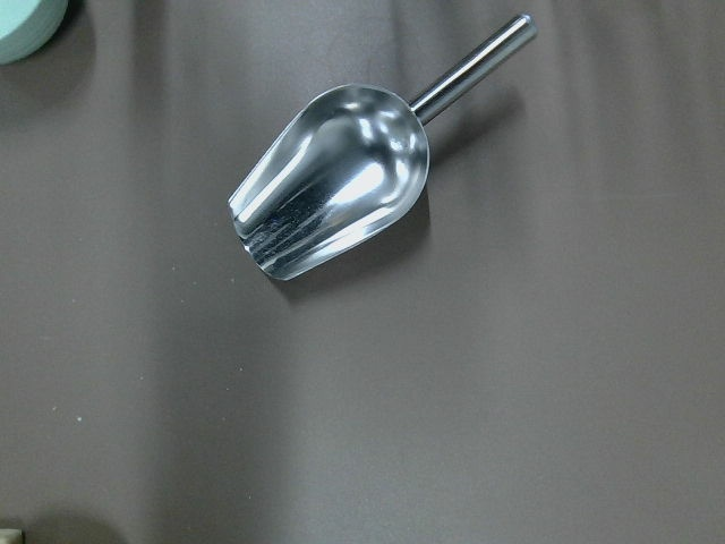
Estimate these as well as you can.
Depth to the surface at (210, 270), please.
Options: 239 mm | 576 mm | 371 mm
371 mm
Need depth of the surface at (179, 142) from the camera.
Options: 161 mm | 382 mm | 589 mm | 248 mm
382 mm
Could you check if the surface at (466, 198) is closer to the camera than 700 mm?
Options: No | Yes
Yes
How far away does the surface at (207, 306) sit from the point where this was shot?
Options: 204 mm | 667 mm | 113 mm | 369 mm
369 mm
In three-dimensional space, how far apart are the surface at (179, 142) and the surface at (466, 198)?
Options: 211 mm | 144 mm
211 mm
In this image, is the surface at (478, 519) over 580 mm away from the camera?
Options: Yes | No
No
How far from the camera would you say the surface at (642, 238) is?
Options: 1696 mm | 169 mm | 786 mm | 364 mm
364 mm
